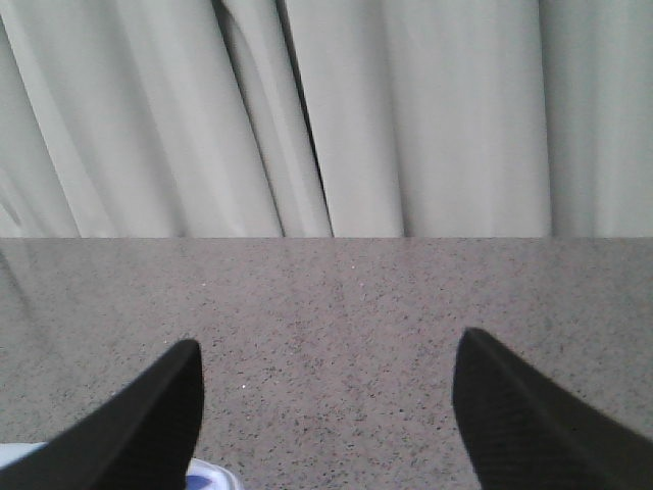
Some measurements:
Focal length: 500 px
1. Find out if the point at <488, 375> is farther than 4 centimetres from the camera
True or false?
true
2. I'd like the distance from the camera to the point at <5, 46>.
about 70.1 centimetres
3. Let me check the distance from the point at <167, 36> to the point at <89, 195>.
about 29.2 centimetres
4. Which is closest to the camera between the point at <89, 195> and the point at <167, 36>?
the point at <167, 36>
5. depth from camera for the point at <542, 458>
about 7.4 centimetres
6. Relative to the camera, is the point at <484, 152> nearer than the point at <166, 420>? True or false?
false
